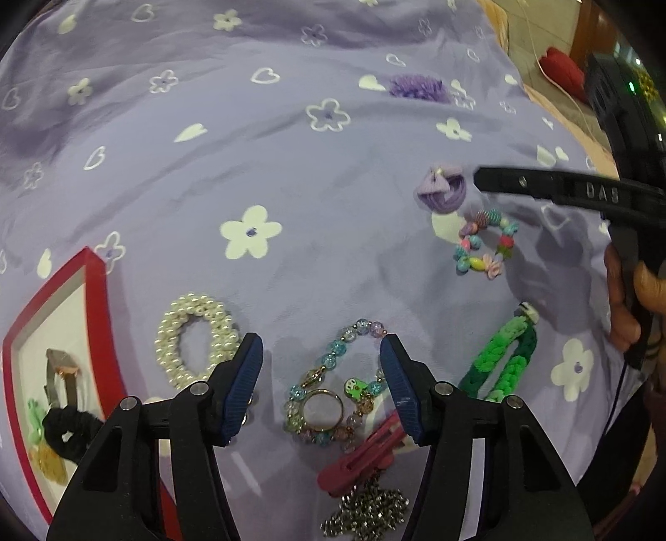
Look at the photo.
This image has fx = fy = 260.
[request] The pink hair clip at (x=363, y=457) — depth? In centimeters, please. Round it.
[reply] The camera is 10 cm from the pink hair clip at (x=363, y=457).
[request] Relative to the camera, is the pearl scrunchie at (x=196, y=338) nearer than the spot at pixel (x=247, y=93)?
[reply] Yes
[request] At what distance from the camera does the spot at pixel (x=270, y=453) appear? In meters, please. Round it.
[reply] Depth: 0.11 m.
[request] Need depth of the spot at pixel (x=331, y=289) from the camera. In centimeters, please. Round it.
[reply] 15 cm from the camera.
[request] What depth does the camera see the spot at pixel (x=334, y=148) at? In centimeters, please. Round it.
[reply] Roughly 20 cm.
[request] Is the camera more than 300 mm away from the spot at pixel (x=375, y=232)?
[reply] No
